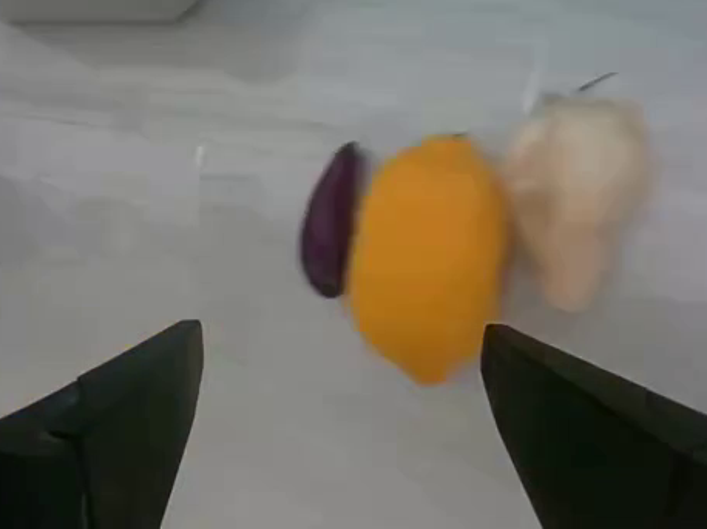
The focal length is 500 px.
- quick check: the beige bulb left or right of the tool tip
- Right.
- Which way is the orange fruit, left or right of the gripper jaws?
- Right.
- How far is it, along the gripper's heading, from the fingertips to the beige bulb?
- 39 millimeters.
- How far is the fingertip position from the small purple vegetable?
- 88 millimeters.
